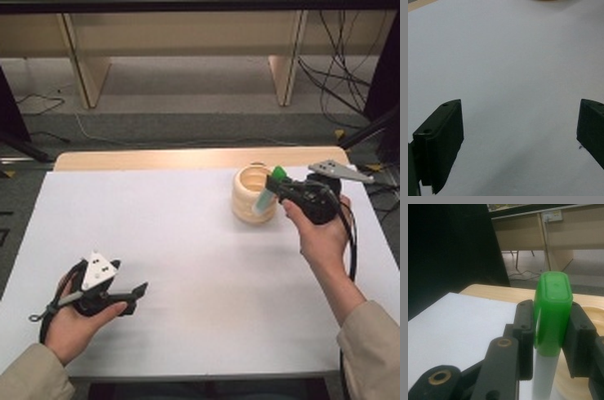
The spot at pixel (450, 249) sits 117.9 cm from the camera.
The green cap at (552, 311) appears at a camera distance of 8.1 cm.
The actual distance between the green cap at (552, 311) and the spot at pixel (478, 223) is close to 139.6 cm.
